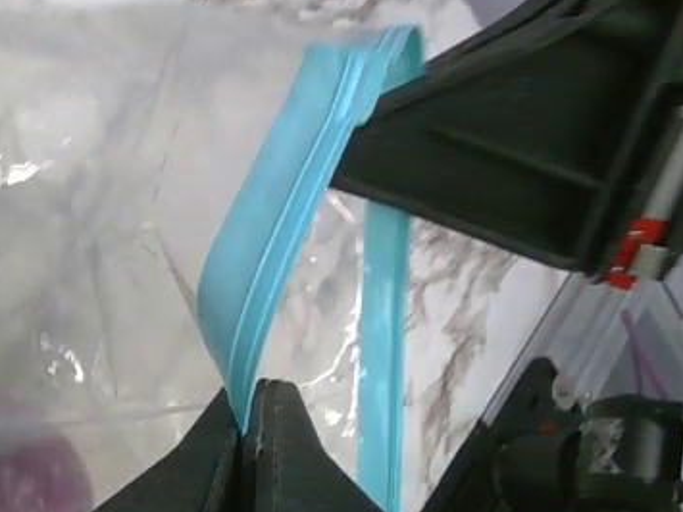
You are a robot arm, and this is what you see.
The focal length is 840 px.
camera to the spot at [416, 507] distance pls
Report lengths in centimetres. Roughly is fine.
56 centimetres
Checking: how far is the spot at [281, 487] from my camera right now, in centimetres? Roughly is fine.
9 centimetres
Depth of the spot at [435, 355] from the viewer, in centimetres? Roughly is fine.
60 centimetres
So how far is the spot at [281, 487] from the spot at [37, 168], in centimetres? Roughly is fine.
37 centimetres
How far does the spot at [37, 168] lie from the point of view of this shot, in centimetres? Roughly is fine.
42 centimetres
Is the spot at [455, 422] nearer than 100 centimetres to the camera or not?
yes
